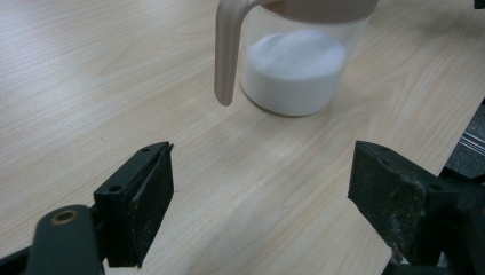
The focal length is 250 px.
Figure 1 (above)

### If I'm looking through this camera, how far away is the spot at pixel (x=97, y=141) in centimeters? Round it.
17 centimeters.

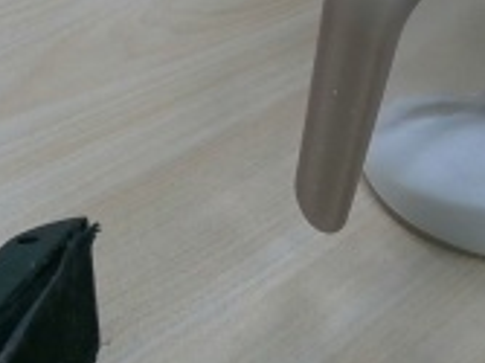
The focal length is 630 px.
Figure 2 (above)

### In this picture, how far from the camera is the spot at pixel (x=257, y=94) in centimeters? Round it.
22 centimeters.

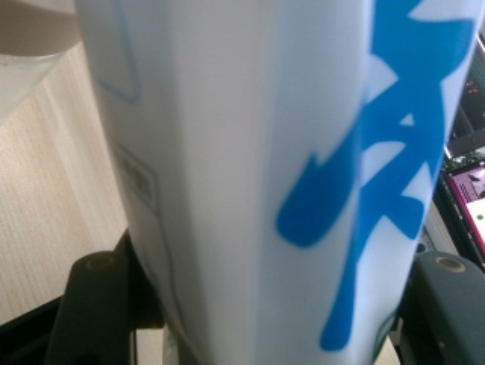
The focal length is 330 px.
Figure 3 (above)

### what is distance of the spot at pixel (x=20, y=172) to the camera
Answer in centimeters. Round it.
14 centimeters.

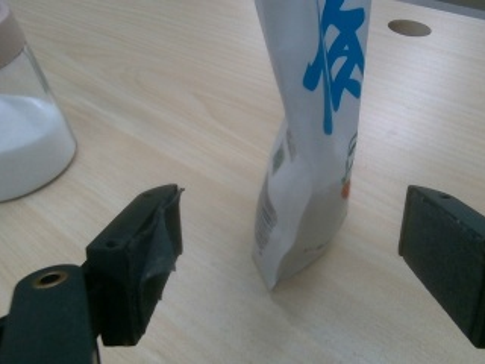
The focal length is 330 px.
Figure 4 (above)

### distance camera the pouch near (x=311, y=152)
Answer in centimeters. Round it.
10 centimeters.

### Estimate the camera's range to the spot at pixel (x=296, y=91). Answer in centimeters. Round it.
9 centimeters.

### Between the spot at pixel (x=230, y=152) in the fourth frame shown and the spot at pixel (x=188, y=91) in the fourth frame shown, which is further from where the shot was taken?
The spot at pixel (x=188, y=91) in the fourth frame shown.

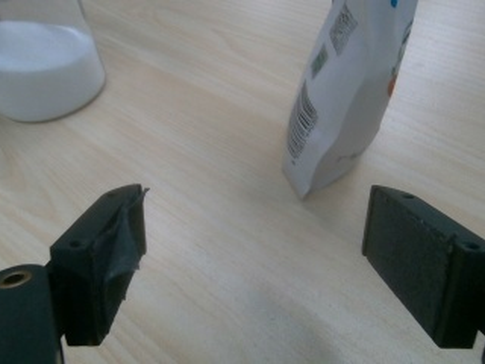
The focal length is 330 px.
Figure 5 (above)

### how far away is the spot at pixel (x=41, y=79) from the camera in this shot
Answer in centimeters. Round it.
19 centimeters.

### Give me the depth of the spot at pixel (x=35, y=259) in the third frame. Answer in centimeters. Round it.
13 centimeters.

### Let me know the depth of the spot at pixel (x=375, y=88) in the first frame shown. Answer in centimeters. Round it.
22 centimeters.

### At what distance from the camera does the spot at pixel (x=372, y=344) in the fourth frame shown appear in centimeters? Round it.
14 centimeters.

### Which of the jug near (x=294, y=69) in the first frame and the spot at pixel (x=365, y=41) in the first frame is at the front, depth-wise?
The jug near (x=294, y=69) in the first frame.

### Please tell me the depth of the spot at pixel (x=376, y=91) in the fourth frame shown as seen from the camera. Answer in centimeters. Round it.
28 centimeters.

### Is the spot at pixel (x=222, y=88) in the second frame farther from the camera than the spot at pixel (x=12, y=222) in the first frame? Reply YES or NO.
YES.

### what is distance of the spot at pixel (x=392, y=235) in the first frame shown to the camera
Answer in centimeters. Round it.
8 centimeters.

